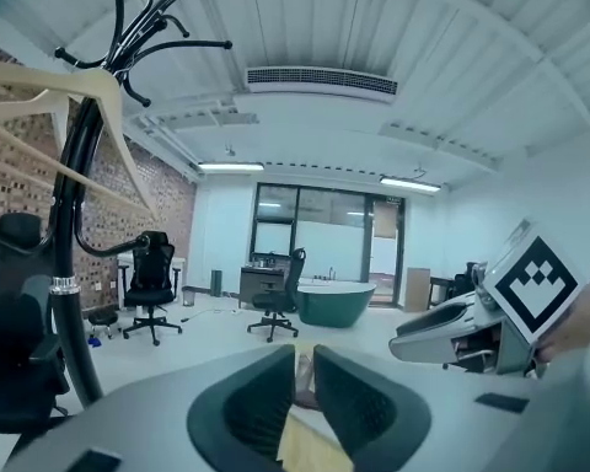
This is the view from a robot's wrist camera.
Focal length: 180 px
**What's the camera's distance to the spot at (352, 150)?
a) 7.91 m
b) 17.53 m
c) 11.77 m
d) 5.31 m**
d)

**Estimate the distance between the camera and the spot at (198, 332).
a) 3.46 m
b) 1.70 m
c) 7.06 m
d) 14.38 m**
a)

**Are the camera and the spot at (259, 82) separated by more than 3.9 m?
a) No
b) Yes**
a)

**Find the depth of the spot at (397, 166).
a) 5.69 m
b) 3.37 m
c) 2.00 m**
a)

